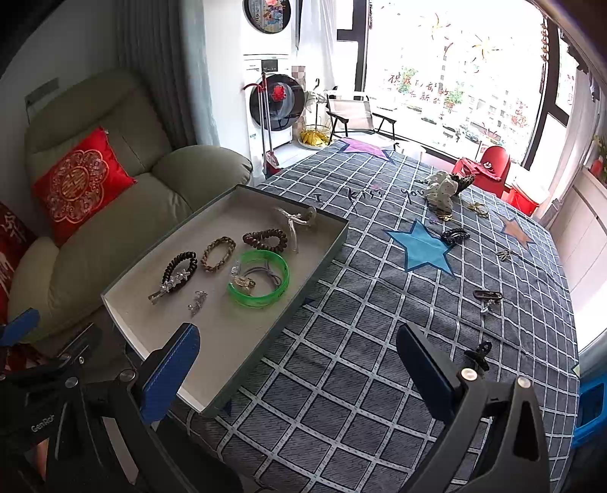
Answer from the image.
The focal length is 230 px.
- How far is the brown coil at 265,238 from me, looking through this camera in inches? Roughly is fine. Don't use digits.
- thirteen inches
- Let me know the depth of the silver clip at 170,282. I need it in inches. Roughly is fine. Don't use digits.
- ten inches
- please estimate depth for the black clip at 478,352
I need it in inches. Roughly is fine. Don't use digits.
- eight inches
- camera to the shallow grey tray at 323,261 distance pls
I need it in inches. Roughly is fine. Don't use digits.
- eleven inches
